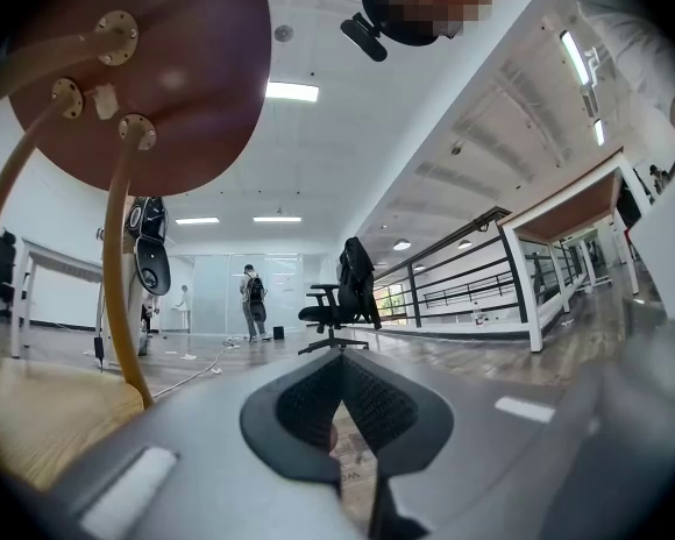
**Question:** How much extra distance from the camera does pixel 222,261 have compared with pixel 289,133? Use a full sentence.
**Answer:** Behind pixel 289,133, at a greater camera distance, sits pixel 222,261, by 17 feet.

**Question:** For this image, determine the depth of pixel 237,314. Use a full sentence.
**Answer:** The image puts pixel 237,314 at a depth of 39 feet.

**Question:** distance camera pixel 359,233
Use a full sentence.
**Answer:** The distance from the camera to pixel 359,233 comes out to 34 feet.

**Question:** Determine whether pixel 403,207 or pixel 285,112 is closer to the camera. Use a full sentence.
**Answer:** Between pixel 403,207 and pixel 285,112, the one that comes first in depth is pixel 285,112.

